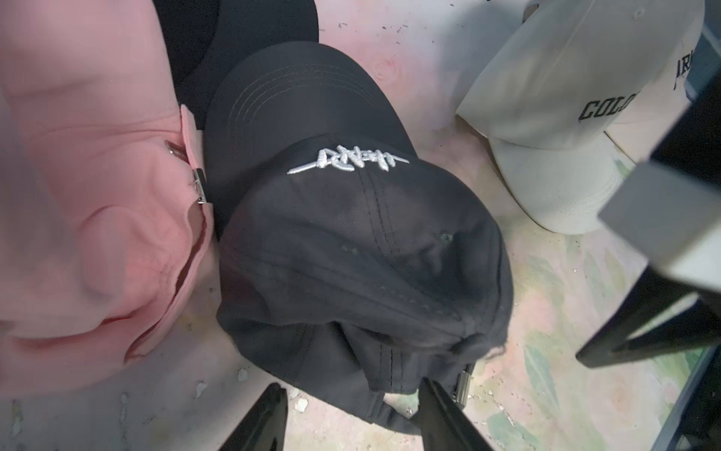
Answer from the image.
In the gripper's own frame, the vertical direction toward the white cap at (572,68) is up.
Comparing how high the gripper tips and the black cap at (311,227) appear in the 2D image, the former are lower.
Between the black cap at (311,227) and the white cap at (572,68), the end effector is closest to the black cap.
